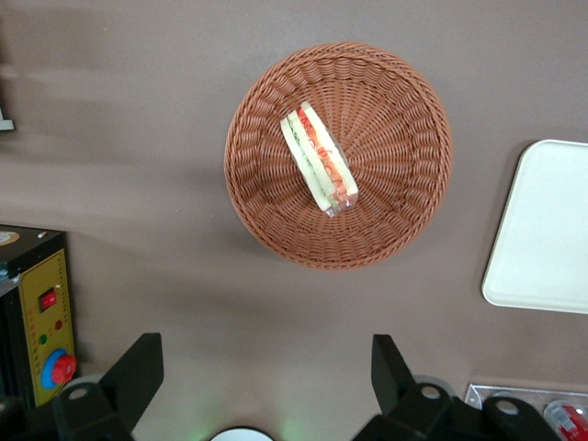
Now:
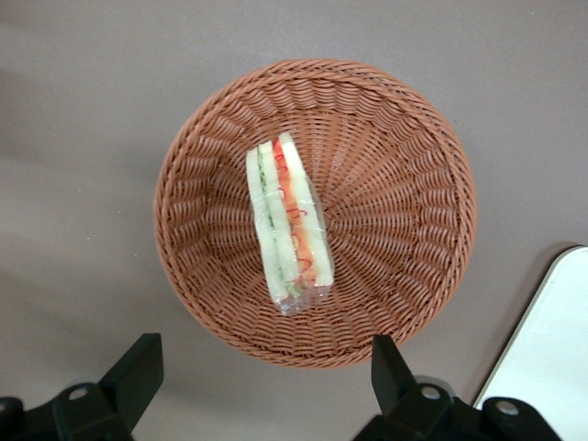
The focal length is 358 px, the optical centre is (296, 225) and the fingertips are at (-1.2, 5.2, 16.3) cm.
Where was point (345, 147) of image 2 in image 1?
[348, 103]
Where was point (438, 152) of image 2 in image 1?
[414, 92]
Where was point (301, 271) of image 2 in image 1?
[336, 187]
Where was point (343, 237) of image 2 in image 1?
[359, 169]
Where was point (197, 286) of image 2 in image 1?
[263, 224]
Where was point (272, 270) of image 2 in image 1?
[317, 192]
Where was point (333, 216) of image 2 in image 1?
[349, 155]
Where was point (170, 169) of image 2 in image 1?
[232, 143]
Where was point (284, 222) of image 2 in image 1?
[318, 160]
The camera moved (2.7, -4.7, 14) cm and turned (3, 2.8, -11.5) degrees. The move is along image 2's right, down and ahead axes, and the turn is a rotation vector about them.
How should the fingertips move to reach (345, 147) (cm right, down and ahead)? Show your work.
Same point in image 1: (348, 103)
Lens distortion: small
With the camera's turn undone = (348, 103) rotated by (-3, -2.8, 11.5) degrees = (351, 135)
Shift in y = 135 - 147 = -12 px
Pixels from centre = 135 - 225 = -90 px
Depth = (focal length * move down - pixels from centre * move ahead) / shift = (358 * (-4.7) - (-90) * 14) / (-12) = (-1682.6 - (-1260)) / (-12) = -422.6 / (-12) = 35.2 cm
Right of the camera = (x - centre x) * depth / focal length = (345 - 296) * 35.2 / 358 = 4.8 cm
Down from the camera = (y - centre y) * depth / focal length = (147 - 225) * 35.2 / 358 = -7.7 cm
From the fingertips = (right, down, depth) - fingertips = (4.8, -7.7, 35.2) - (-1.2, 5.2, 16.3) = (6.0, -12.9, 18.9) cm
Between the fingers? no
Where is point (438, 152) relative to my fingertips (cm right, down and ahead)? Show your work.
Same point in image 1: (414, 92)
Lens distortion: small
With the camera's turn undone = (414, 92) rotated by (-3, -2.8, 11.5) degrees = (415, 138)
Shift in x = 415 - 438 = -23 px
Pixels from centre = 415 - 296 = 119 px
Depth = (focal length * move right - pixels from centre * move ahead) / shift = (358 * 2.7 - 119 * 14) / (-23) = (966.6 - 1666) / (-23) = -699.4 / (-23) = 30.4 cm
Right of the camera ~ 12.2 cm
Down from the camera ~ -6.2 cm
From the fingertips = (right, down, depth) - fingertips = (12.2, -6.2, 30.4) - (-1.2, 5.2, 16.3) = (13.4, -11.4, 14.1) cm
Between the fingers? no
